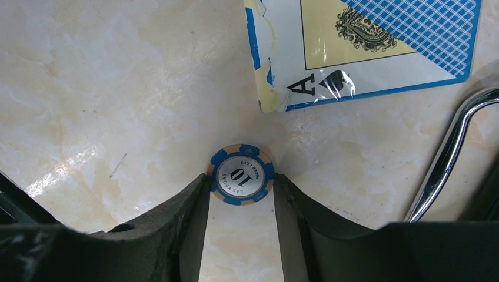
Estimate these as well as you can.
Measured from the fingertips, the chip at column 239, row 173 is 0.5 centimeters away.
